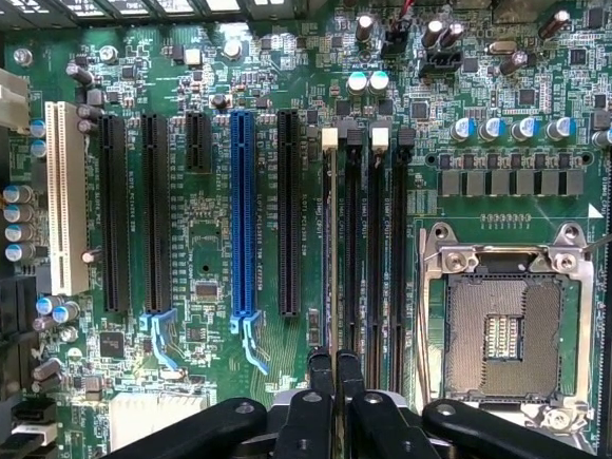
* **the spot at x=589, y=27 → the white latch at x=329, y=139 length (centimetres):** 12
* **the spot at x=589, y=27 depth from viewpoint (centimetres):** 18
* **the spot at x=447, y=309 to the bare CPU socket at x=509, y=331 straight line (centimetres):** 3
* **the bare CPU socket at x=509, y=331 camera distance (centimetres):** 19
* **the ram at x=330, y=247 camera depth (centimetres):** 19
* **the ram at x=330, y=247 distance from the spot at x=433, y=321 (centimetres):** 6
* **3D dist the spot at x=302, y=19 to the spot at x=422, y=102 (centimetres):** 7
